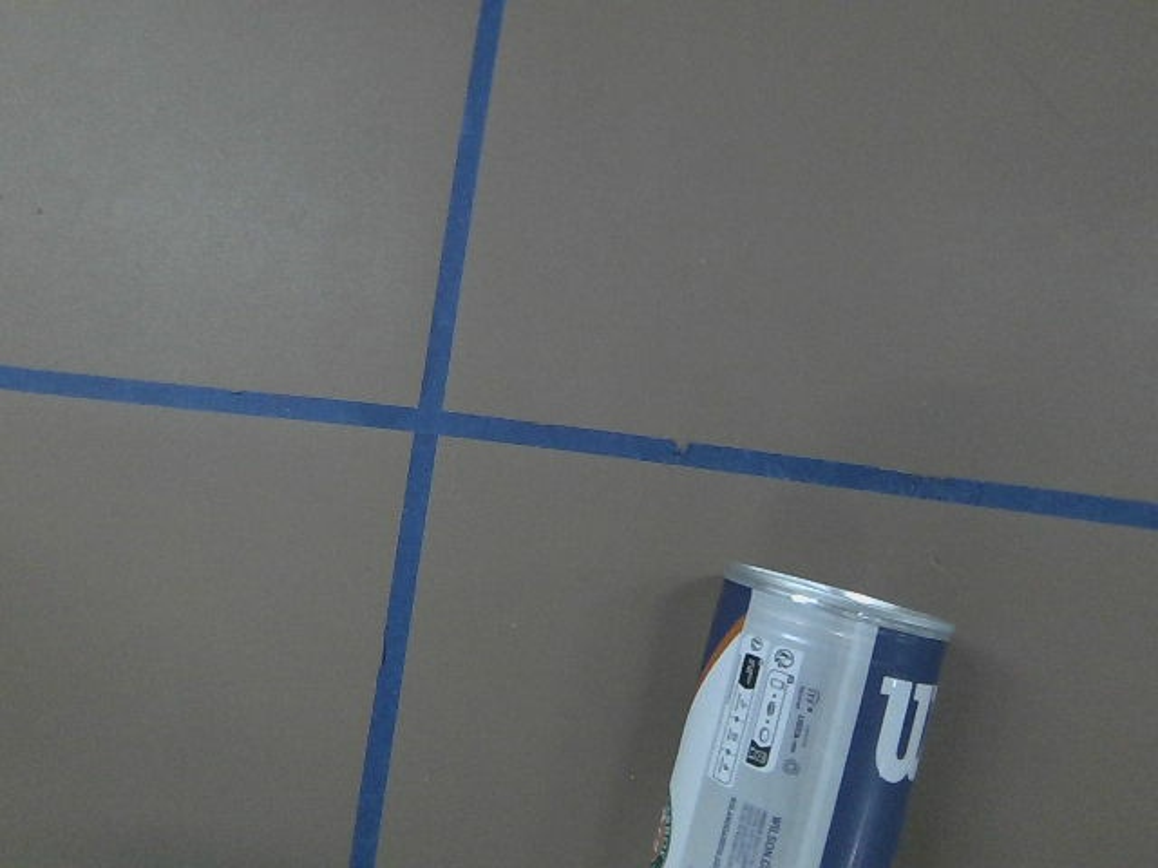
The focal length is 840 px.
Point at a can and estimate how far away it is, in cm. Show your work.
Location: (798, 760)
Endpoints: (690, 713), (916, 771)
Span in pixels = √((916 − 690)² + (771 − 713)²) = 233 px
Actual span ≈ 7.0 cm
Distance = focal length × actual span ÷ span in pixels = 840 × 7.0 ÷ 233 = 25.2 cm
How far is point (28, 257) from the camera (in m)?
0.363
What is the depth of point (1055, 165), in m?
0.332
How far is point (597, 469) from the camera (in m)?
0.334
